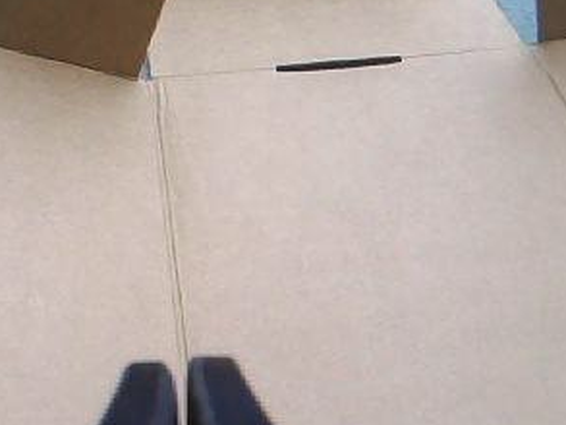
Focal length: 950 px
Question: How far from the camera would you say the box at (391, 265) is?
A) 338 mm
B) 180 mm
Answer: A)

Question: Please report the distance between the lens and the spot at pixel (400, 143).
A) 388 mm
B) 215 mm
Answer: A)

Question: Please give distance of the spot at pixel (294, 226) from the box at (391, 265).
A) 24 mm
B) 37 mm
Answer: B)

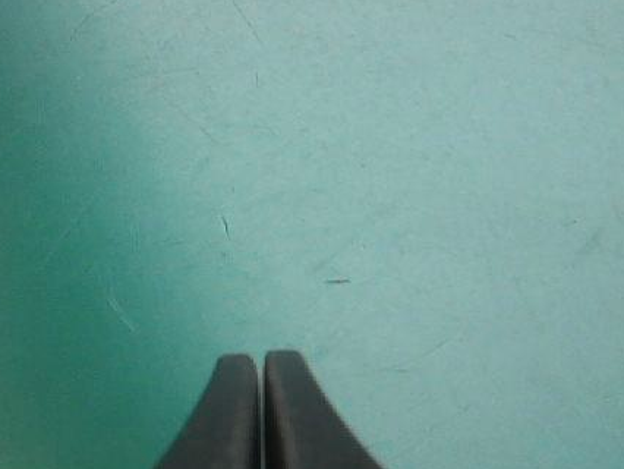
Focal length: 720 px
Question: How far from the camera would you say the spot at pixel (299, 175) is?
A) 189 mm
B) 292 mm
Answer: B)

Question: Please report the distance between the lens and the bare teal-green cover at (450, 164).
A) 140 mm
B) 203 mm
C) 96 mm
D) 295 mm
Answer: D)

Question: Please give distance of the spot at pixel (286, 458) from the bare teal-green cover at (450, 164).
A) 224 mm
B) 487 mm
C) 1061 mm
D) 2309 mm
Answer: A)

